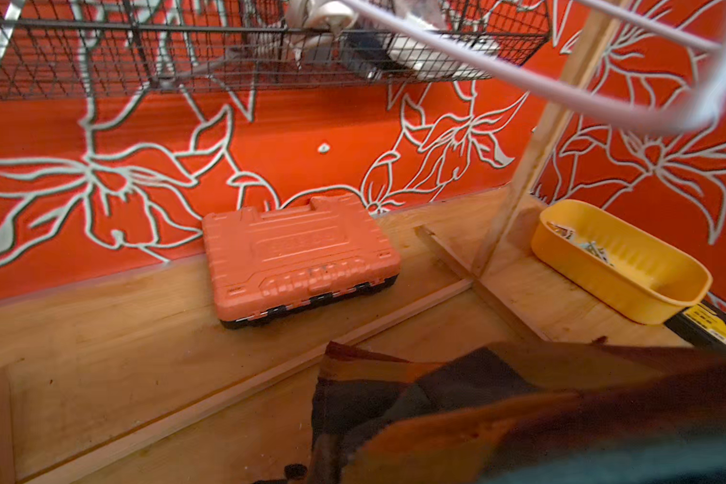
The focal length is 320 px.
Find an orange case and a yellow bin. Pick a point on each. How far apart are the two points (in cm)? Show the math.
Orange case: pixel (297, 257), depth ≈ 45.7 cm
Yellow bin: pixel (672, 273), depth ≈ 56.1 cm
Difference across the image ≈ 63.7 cm
Depth difference = 56.1 - 45.7 = 10.4 cm
Distance = sqrt(difference across the image^2 + depth difference^2) = sqrt(63.7^2 + 10.4^2) = 64.5 cm
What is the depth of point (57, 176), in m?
0.398
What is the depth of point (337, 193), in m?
0.611
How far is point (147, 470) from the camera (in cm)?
31.3
